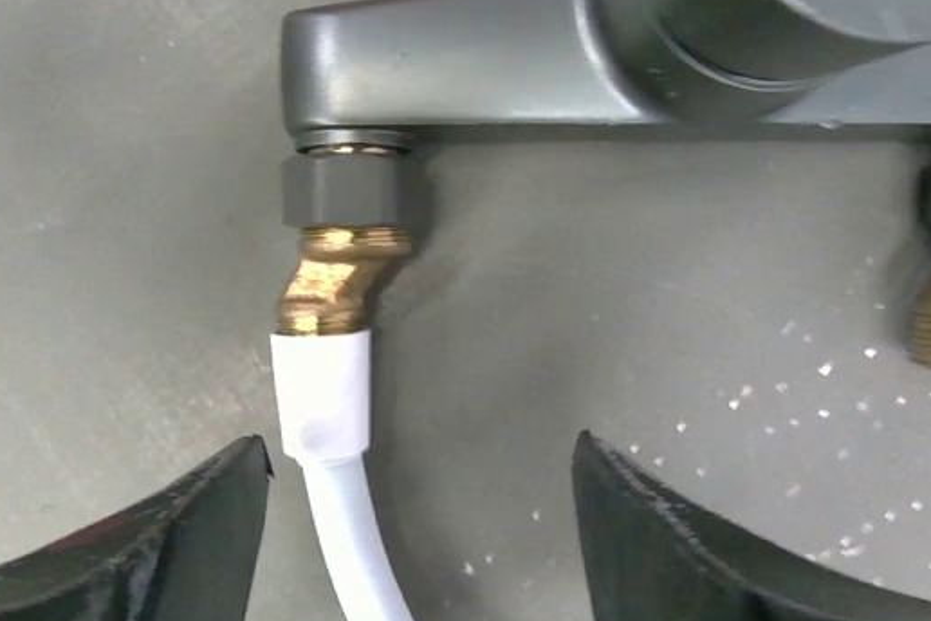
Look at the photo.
if the hand moves 0.1 m straight ahead, does it still fall short of the dark grey tap fitting seen at x=585, y=27
Return a boolean.
Answer: False
distance from fingertips to the white hose seen at x=336, y=515?
Answer: 0.032 m.
In this picture, the dark grey tap fitting seen at x=585, y=27 is left of the gripper or right?
Answer: Right.
